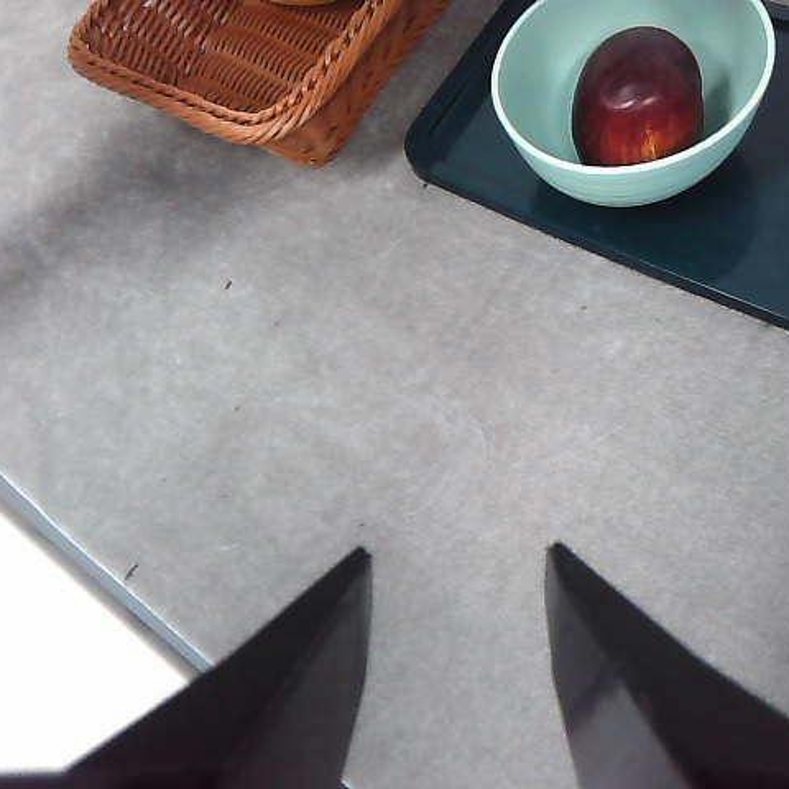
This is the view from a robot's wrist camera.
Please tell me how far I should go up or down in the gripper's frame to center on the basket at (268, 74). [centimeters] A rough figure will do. The gripper's vertical error to the basket at (268, 74), expressed in its own frame, is 9 centimetres up.
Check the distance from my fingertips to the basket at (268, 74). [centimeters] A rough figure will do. It measures 42 centimetres.
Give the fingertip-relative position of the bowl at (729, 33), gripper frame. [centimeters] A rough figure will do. About 12 centimetres right, 10 centimetres up and 27 centimetres forward.
